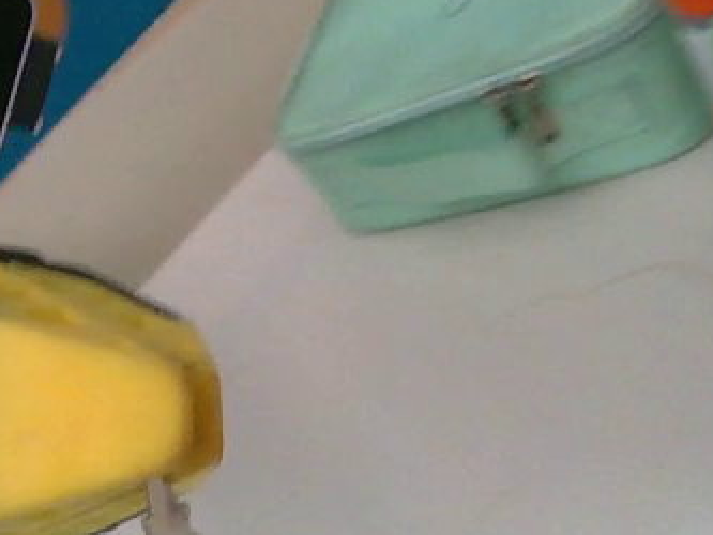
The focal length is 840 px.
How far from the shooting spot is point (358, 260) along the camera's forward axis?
1.806 feet

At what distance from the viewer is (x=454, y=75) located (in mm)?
450

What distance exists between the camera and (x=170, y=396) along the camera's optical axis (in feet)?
0.414

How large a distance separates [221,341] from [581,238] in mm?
259

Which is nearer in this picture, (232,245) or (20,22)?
(20,22)

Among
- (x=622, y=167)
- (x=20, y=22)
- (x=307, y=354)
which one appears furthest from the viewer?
(x=307, y=354)

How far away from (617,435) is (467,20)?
9.86 inches

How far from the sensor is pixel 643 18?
0.392m

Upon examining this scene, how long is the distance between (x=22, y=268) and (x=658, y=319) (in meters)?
0.299

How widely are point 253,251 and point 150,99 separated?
202 millimetres

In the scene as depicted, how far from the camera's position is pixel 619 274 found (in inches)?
16.32

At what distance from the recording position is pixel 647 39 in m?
0.401

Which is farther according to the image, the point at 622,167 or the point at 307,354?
the point at 307,354

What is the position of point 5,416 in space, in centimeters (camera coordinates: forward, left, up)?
(12.0, 5.2, -2.2)

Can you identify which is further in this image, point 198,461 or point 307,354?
point 307,354

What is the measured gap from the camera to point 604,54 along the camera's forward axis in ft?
1.326

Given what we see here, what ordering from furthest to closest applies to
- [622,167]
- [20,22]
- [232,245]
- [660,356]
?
[232,245]
[622,167]
[660,356]
[20,22]

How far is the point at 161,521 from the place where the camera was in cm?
13.0

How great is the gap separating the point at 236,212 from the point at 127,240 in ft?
0.421

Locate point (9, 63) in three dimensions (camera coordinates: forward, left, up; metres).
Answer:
(0.179, 0.076, 0.045)

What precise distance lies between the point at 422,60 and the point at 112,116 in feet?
1.150

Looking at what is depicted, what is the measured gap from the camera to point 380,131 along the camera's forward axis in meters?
0.473

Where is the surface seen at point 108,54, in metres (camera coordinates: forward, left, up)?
(0.712, 0.213, 0.183)
